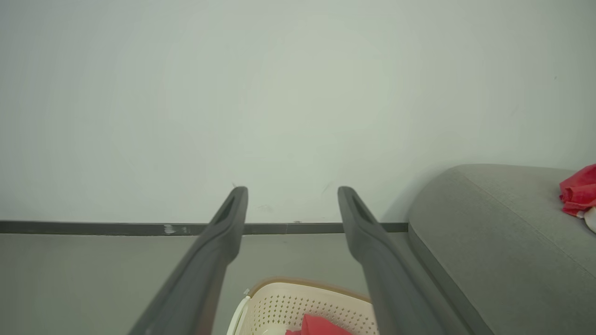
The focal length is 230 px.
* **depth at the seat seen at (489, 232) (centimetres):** 47.8
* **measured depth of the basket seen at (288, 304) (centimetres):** 45.7
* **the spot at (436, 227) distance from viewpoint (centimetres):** 60.8
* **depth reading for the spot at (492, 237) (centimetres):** 47.0
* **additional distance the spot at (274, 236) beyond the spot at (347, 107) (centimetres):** 16.6
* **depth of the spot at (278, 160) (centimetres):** 59.9
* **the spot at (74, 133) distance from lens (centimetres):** 47.7
